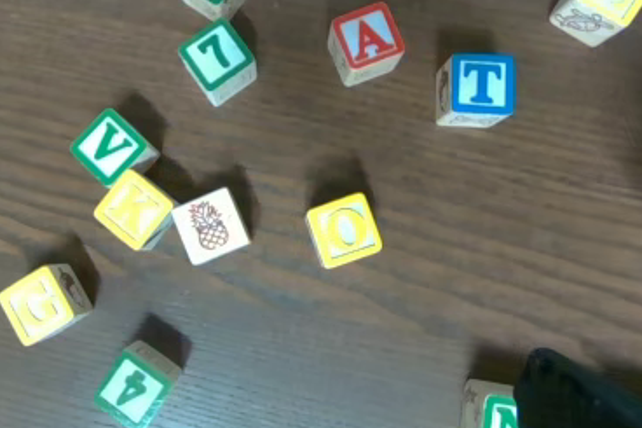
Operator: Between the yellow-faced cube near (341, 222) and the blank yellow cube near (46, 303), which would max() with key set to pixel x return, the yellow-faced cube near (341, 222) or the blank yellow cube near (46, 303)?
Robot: the yellow-faced cube
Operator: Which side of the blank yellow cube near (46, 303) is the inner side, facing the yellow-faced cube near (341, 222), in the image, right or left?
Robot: right
